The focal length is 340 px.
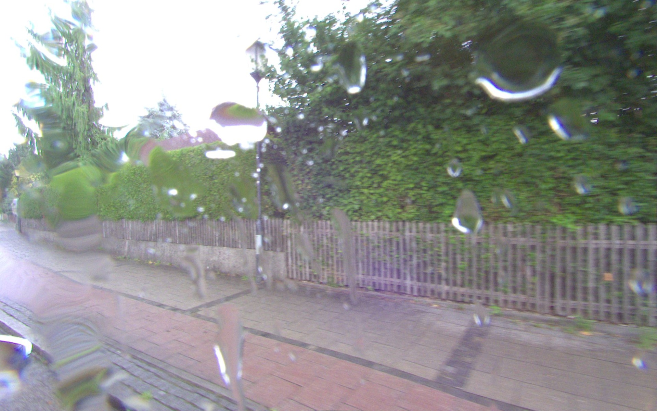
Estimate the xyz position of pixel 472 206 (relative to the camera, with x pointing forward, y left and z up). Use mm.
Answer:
(4204, -1789, 59)

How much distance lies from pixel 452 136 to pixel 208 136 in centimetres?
1097

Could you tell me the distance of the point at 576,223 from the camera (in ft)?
11.7

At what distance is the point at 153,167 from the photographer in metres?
8.52

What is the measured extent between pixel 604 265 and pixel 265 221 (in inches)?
196

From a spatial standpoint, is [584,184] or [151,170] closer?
[584,184]

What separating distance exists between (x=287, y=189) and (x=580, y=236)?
4.14 metres

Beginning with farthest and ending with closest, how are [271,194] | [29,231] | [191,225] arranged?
[29,231], [191,225], [271,194]

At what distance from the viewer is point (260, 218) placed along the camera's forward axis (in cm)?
608

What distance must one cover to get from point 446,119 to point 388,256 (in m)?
1.93

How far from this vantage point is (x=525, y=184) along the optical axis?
12.8ft

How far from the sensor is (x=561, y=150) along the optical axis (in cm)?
372

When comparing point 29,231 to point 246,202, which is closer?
point 246,202

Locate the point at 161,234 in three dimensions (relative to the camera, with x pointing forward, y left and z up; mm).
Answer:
(8451, 4217, -552)

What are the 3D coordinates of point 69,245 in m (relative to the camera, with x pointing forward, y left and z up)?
(12.37, 9.56, -1.17)

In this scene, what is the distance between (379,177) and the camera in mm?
4944

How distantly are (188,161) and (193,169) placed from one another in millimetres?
256

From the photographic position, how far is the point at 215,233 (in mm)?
7139

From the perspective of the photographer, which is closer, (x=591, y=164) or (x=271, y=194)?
(x=591, y=164)

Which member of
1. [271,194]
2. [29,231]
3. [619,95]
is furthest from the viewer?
[29,231]

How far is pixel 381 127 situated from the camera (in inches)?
190

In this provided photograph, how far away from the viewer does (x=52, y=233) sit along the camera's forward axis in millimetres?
14360

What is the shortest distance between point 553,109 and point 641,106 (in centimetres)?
80
